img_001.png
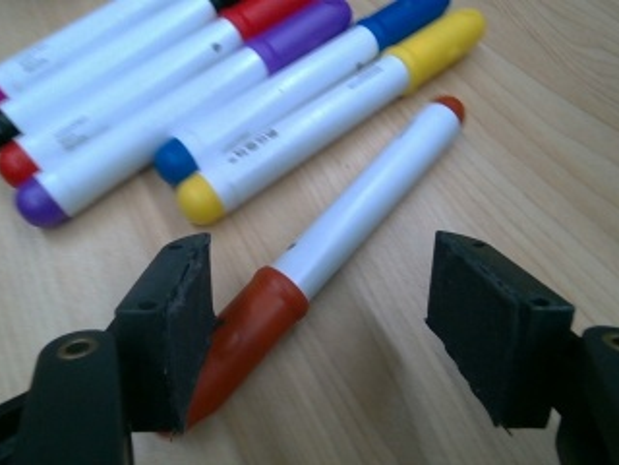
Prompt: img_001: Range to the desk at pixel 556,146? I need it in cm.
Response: ~15.8 centimetres

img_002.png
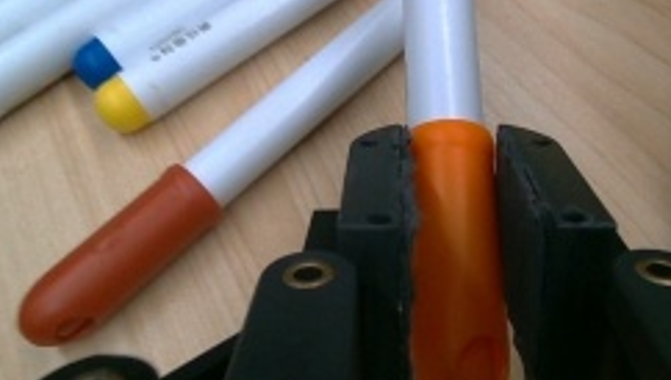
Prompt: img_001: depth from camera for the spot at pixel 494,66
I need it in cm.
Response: ~17.3 centimetres

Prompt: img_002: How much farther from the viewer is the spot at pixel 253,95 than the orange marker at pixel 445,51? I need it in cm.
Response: ~6.2 centimetres

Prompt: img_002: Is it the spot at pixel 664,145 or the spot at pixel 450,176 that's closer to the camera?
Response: the spot at pixel 450,176

